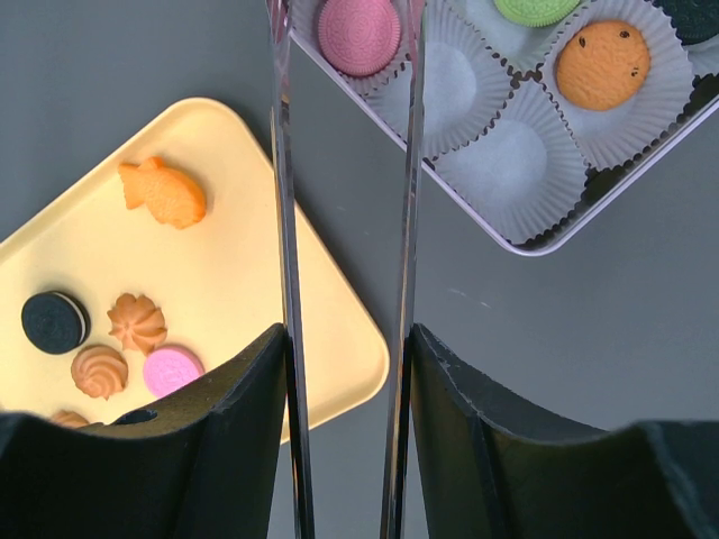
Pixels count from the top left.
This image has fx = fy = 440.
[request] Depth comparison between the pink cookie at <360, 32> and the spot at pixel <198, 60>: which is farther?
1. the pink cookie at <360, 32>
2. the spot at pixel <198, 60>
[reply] 2
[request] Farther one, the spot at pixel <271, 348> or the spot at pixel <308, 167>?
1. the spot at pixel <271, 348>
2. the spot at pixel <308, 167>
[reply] 2
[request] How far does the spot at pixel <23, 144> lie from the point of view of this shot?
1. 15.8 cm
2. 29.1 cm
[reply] 2
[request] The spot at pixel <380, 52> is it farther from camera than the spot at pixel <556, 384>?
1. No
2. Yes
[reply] 1
